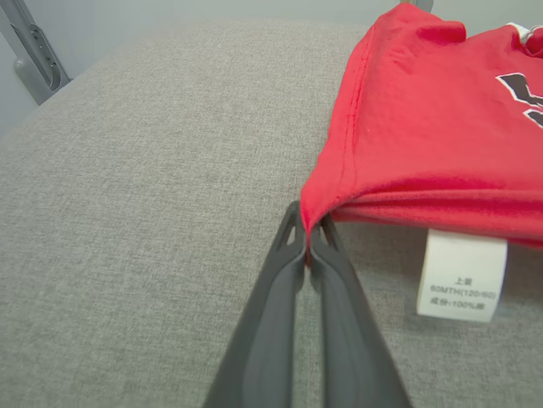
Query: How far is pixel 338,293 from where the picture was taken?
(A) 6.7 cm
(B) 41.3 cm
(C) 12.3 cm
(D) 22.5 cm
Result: A
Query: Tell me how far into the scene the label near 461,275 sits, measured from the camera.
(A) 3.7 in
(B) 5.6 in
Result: A
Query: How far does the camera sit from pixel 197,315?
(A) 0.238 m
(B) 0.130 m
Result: B
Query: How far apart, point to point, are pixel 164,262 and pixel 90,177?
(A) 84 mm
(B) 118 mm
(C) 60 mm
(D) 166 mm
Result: A
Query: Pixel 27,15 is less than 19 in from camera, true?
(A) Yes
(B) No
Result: B
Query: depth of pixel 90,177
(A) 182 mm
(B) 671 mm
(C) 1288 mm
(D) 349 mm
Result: A
